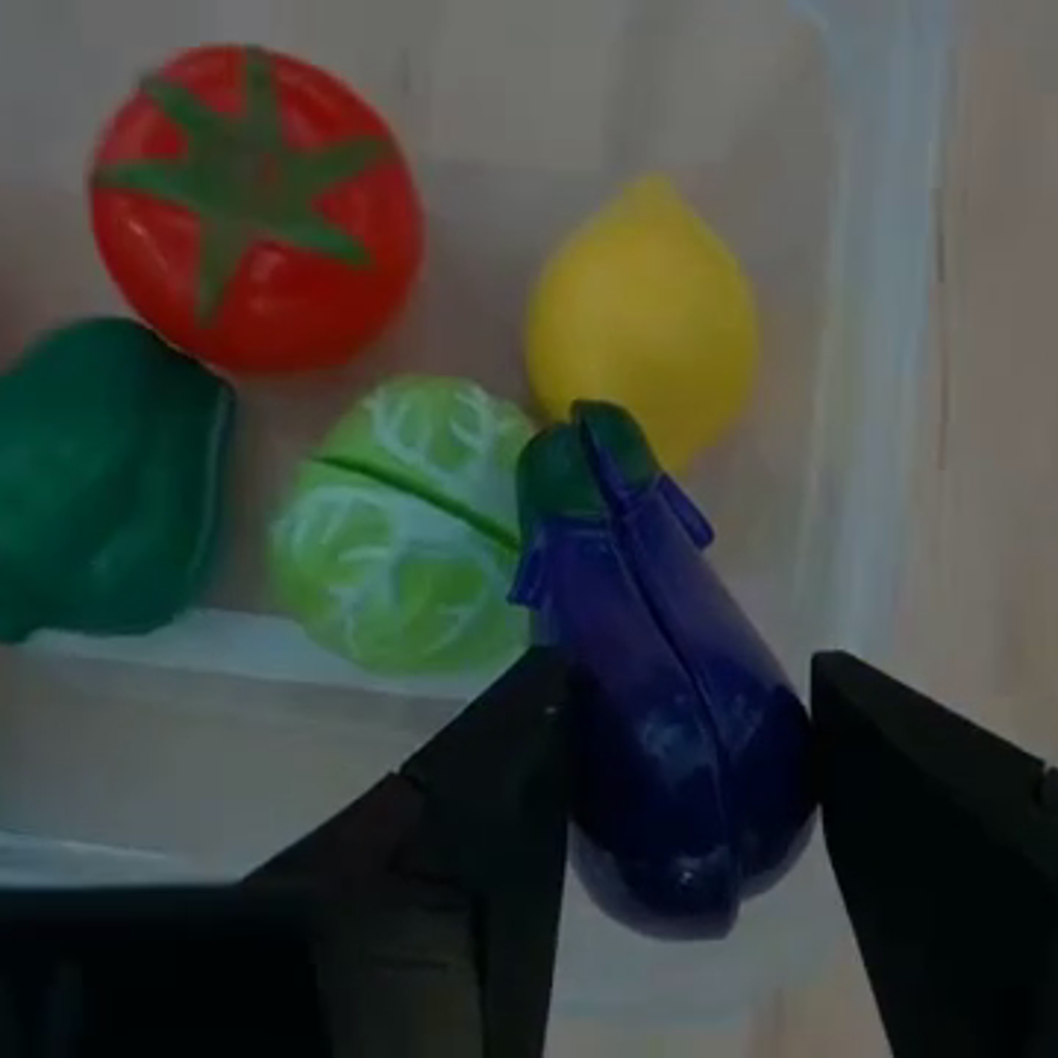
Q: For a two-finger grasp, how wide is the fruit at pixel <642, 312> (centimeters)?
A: 4.2 cm
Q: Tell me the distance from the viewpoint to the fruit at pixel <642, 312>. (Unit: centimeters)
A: 15.9 cm
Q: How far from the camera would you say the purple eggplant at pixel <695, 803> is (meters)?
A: 0.090 m
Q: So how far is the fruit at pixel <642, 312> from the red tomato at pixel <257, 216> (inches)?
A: 2.5 in
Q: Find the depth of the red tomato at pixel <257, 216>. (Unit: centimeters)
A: 14.6 cm
